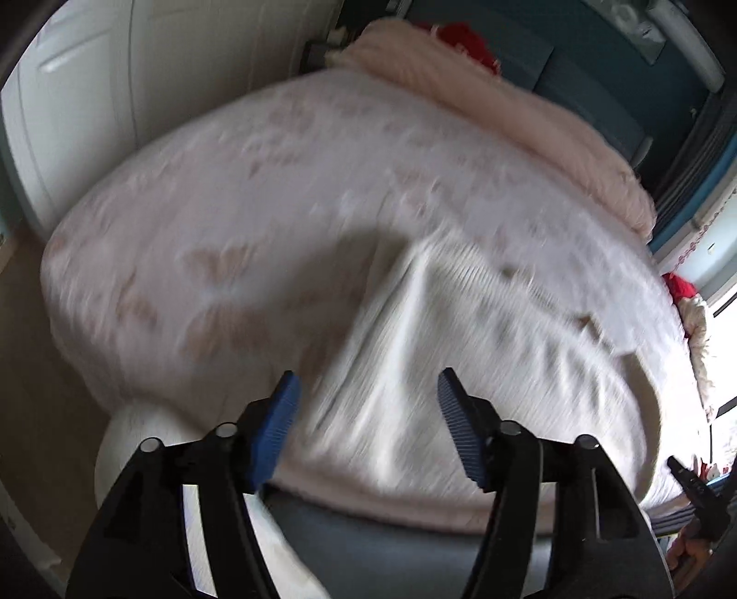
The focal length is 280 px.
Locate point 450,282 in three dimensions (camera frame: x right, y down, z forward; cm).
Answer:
(8.6, -1.8, 28.3)

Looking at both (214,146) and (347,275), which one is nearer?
(347,275)

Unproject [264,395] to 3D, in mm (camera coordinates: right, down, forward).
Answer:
(-71, 66, 179)

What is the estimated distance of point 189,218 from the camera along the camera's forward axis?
0.232 m

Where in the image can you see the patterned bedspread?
(221, 239)

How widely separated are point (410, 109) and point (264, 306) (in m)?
0.650

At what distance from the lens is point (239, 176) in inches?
11.12

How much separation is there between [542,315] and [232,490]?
36.0 cm

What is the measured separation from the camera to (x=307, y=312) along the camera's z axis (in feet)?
0.730

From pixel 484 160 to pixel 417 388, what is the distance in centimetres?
56.6

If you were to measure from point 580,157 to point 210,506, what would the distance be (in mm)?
1370

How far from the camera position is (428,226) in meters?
0.338

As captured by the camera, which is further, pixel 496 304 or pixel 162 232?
pixel 496 304

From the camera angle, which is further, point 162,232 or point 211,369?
point 162,232

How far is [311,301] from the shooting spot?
0.229 metres

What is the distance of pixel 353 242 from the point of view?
0.280 metres

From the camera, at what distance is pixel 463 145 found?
566 millimetres

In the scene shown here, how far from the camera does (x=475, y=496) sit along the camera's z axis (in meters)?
0.183
